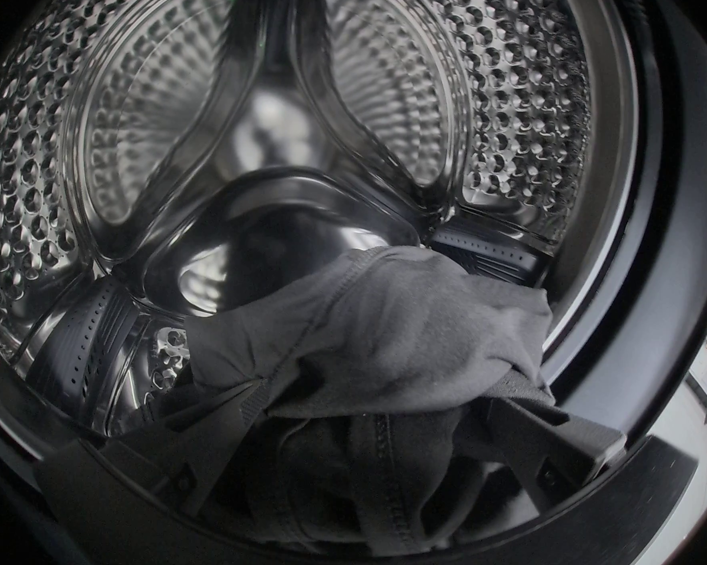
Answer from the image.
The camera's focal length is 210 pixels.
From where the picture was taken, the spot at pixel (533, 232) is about 176 mm away.
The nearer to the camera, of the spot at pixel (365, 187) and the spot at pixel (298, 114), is the spot at pixel (298, 114).
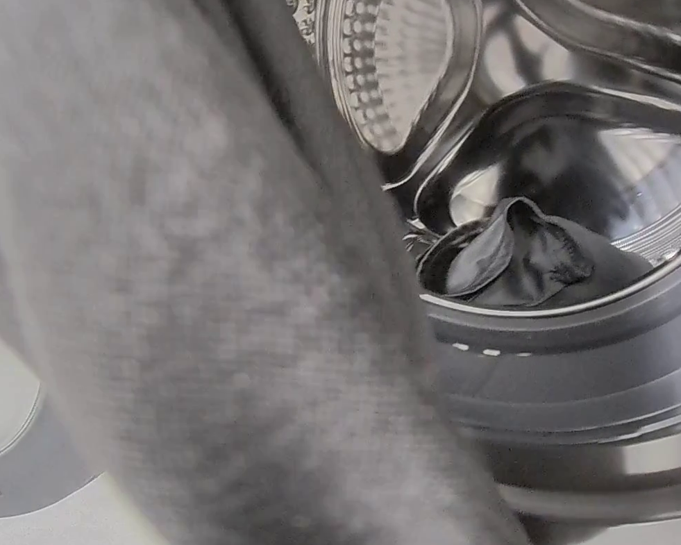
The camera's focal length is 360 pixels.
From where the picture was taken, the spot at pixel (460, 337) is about 222 mm away.
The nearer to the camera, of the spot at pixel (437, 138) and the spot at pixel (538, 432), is the spot at pixel (538, 432).
